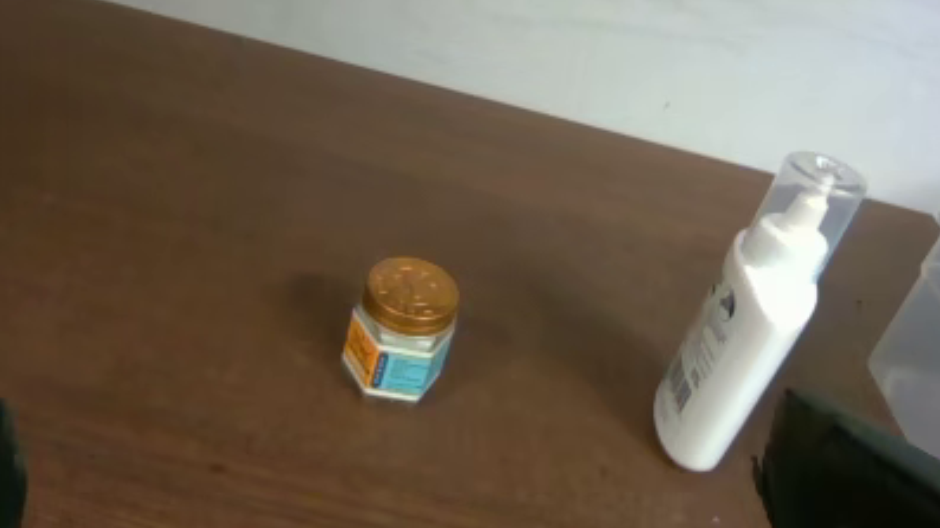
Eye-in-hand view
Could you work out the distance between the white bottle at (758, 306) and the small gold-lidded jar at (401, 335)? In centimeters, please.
13.4 centimeters
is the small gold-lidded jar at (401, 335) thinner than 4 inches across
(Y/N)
Y
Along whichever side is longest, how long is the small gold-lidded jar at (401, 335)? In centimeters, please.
6.0 centimeters
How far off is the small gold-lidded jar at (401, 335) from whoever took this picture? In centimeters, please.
30.3 centimeters
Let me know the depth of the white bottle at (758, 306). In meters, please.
0.281 meters
